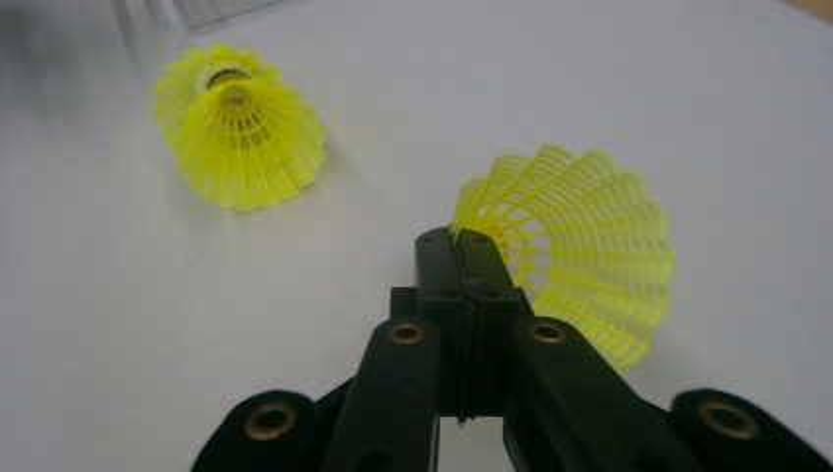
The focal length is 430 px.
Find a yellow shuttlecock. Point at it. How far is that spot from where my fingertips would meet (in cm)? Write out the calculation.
Where the fingertips would meet: at (449, 260), depth ≈ 11.2 cm
Yellow shuttlecock: at (234, 120), depth ≈ 22.7 cm
Ahead = object depth - fingertip depth = 22.7 - 11.2 = 11.5 cm
Right of the fingertips ≈ -10.5 cm
Down from the fingertips ≈ -6.8 cm
Straight-line distance = sqrt(ahead^2 + right^2 + down^2) = sqrt(11.5^2 + (-10.5)^2 + (-6.8)^2) = 17.0 cm
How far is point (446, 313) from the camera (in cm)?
8.4
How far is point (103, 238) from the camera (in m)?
0.207
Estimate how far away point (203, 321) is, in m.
0.182
